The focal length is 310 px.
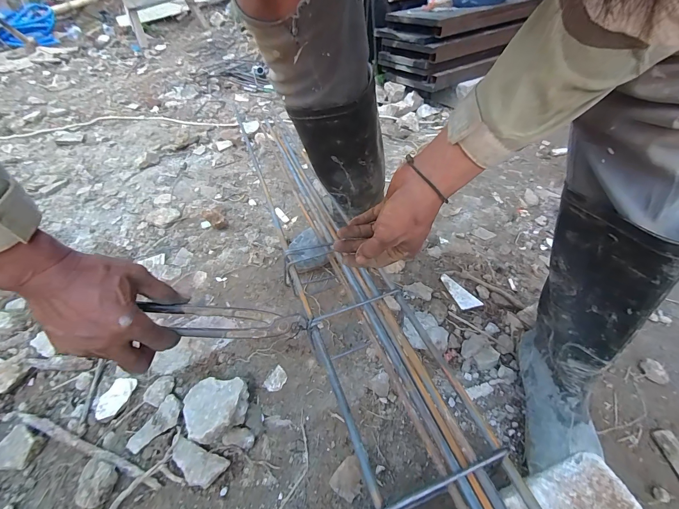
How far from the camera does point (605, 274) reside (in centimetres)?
34.0

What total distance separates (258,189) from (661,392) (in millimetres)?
967

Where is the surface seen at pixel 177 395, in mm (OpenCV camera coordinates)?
(-284, 247, 541)

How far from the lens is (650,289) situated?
297mm

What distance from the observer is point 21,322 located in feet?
2.11

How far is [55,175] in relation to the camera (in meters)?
1.01

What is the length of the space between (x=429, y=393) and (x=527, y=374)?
0.808 feet

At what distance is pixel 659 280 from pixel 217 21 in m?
2.86

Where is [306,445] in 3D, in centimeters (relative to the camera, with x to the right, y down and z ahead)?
(-5.3, 30.6, 49.4)

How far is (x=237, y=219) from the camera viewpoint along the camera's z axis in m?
0.83

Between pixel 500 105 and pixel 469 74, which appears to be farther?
pixel 469 74

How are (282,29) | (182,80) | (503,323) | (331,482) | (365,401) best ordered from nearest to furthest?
(282,29) → (331,482) → (365,401) → (503,323) → (182,80)

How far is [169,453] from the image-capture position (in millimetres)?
475

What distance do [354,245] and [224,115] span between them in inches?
44.60

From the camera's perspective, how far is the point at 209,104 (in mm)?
1365

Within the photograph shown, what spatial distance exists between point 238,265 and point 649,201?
2.237 ft

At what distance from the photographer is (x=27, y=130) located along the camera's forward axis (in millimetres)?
1251

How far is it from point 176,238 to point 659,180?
86.5cm

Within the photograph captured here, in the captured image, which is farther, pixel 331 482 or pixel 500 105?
pixel 331 482

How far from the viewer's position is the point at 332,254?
0.50 metres

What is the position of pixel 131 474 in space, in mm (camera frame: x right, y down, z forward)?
(-318, 337, 472)

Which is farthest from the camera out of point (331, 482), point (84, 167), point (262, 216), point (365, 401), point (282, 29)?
point (84, 167)

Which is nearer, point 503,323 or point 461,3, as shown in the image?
point 503,323
